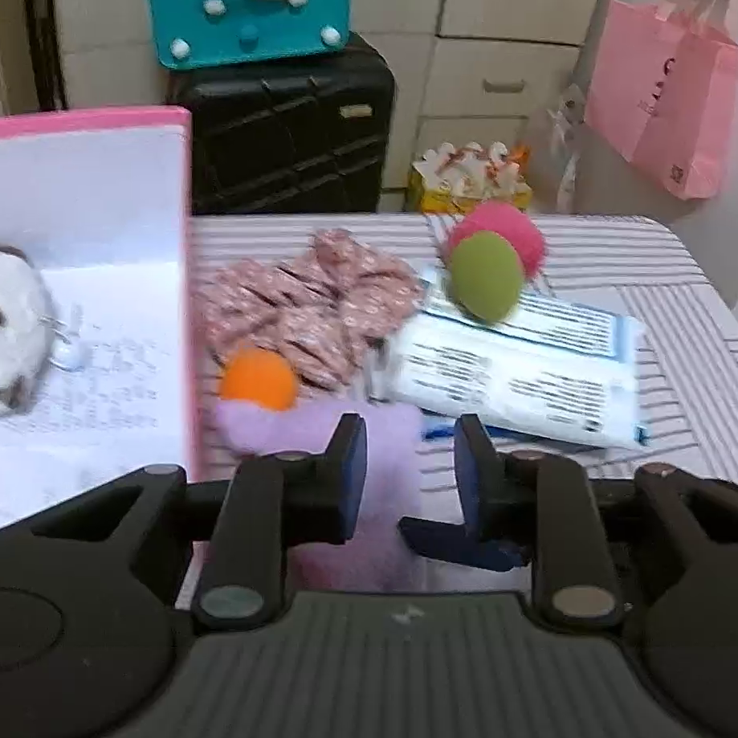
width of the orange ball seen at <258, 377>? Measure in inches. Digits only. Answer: 1.5
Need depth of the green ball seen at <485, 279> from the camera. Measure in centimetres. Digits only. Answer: 31.7
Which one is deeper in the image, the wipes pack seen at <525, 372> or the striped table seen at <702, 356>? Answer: striped table
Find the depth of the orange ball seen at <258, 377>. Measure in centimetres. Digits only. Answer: 27.2
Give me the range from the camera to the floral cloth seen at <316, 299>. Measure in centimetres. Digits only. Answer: 32.2
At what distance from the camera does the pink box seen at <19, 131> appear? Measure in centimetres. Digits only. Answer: 26.6
